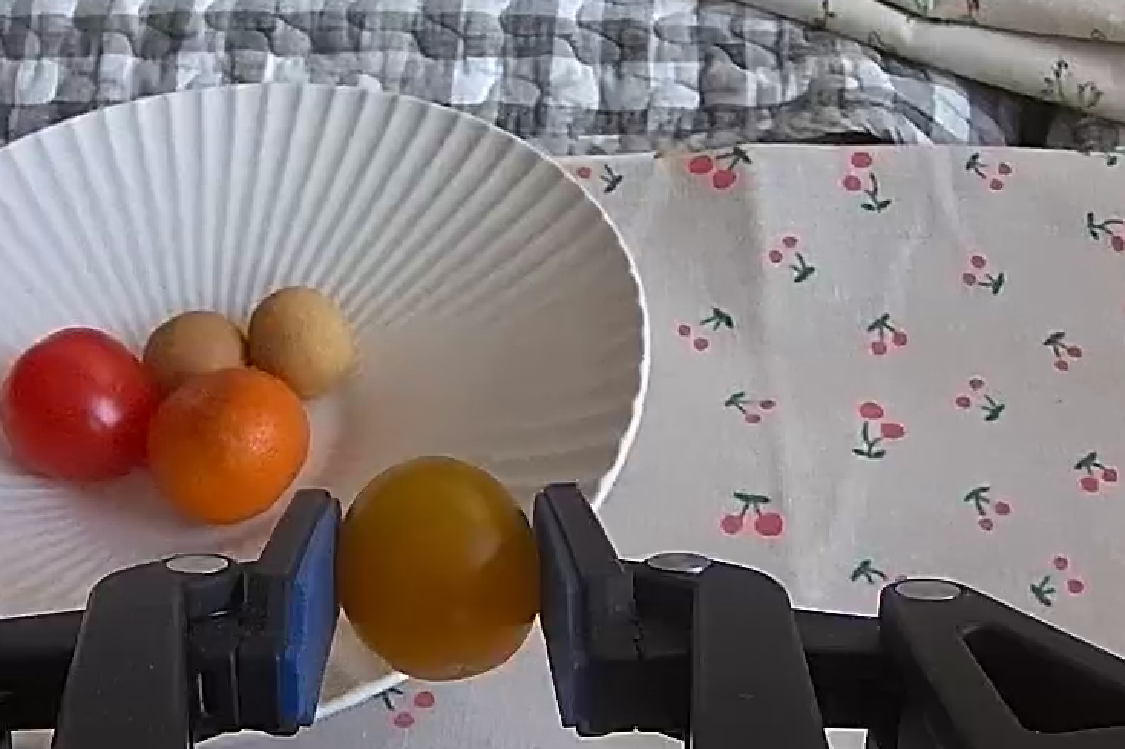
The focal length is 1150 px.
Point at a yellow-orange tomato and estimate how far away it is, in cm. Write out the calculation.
Position in the image: (439, 569)
Edge pixels: (438, 458), (438, 680)
Apparent size = 680 − 458 = 222 px
Physical size ≈ 2.6 cm
Distance = focal length × physical size / apparent size = 1150 × 2.6 / 222 = 13.5 cm
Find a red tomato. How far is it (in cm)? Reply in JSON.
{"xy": [78, 403], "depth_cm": 25.4}
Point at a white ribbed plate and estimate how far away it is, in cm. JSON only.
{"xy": [137, 193], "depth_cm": 32.3}
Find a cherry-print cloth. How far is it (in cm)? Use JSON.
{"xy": [1056, 377], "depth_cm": 26.4}
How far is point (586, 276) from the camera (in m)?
0.265
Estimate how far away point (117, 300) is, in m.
0.306
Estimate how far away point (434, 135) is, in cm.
31.7
